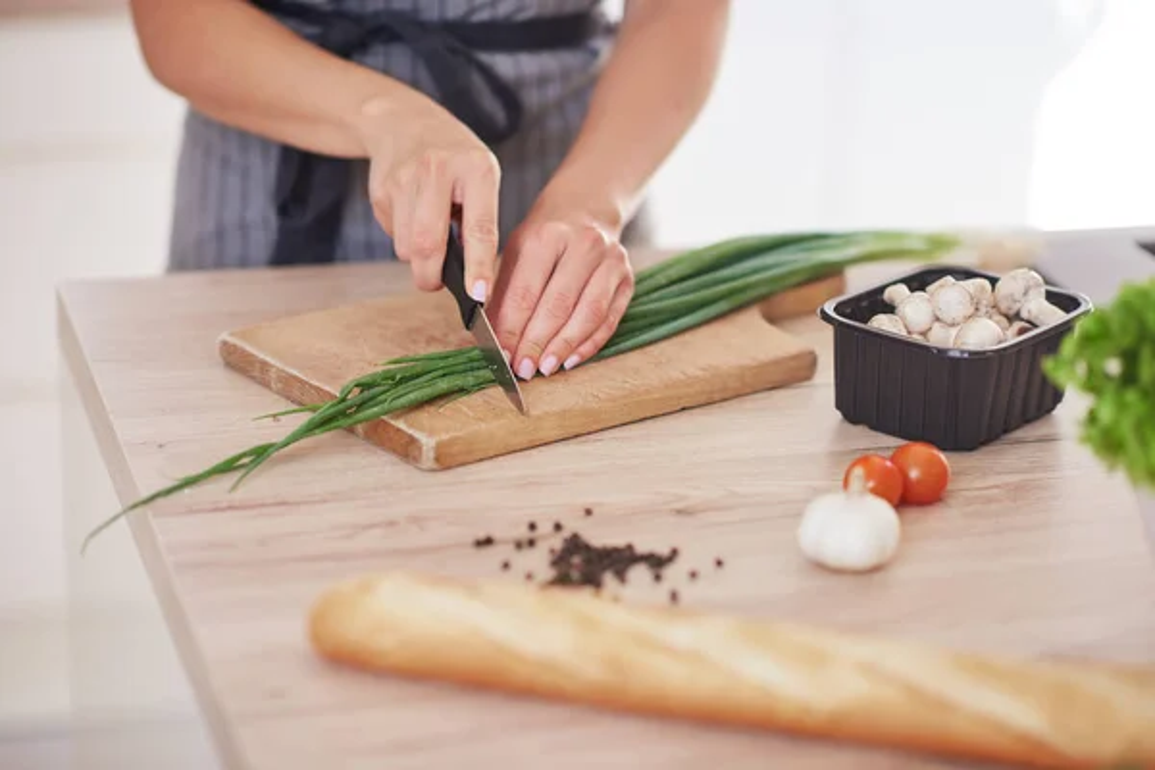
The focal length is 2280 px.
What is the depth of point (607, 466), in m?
1.313
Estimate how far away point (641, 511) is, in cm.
125.2
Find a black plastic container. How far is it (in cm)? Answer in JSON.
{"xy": [942, 374], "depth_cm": 131.4}
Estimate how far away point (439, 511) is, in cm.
125.2
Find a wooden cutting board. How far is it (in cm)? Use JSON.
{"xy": [549, 403], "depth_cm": 135.7}
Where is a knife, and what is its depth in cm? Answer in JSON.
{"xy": [476, 316], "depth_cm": 137.0}
